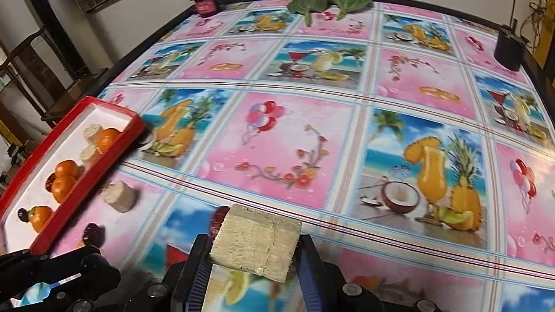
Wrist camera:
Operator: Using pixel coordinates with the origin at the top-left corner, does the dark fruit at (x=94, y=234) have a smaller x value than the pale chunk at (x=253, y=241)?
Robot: yes
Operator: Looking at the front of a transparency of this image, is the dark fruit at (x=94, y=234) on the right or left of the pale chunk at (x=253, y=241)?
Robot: left
